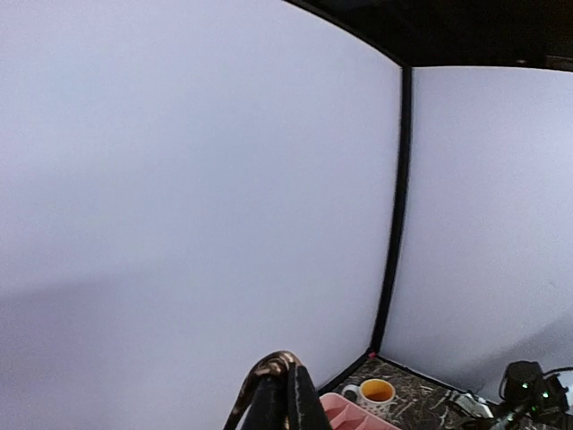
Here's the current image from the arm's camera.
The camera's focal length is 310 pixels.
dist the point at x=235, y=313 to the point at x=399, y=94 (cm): 76.0
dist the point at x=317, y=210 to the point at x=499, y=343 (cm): 68.6
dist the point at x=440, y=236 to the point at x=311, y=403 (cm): 88.4
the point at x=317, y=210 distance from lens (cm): 63.8
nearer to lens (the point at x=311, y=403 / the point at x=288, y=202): point at x=311, y=403
